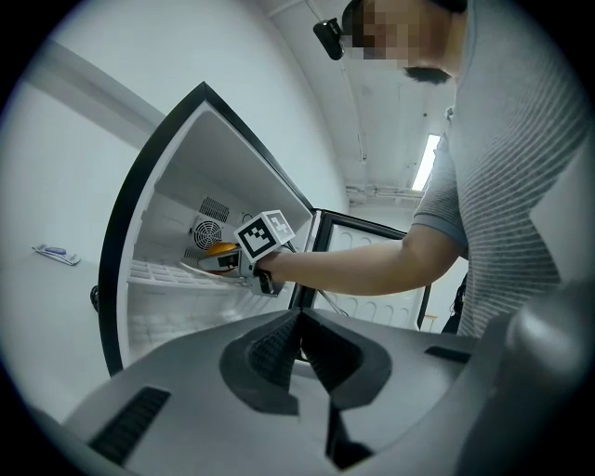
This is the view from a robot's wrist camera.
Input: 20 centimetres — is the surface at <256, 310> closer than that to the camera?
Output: No.
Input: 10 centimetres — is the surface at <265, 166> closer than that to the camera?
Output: No.
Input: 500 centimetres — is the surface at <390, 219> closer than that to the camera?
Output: Yes.
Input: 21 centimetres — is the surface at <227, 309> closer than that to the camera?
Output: No.
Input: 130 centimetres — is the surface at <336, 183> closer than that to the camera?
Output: No.
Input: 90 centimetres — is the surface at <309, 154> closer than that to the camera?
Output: No.
